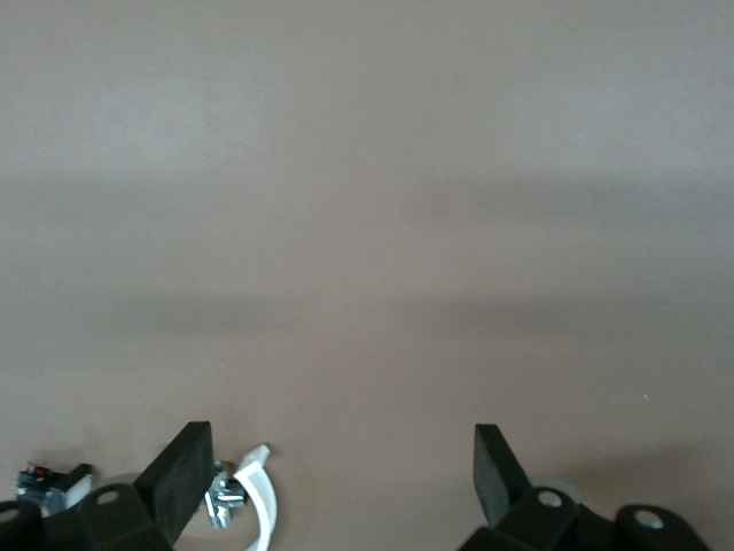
For my depth test, please say which of the point at [680, 62] and the point at [40, 264] is the farther object. It's the point at [40, 264].
What's the camera depth reading for the point at [453, 192]? The point at [453, 192] sits about 12.8 inches away.
Which one is closer up, the point at [568, 491] or the point at [560, 64]? The point at [560, 64] is closer to the camera.
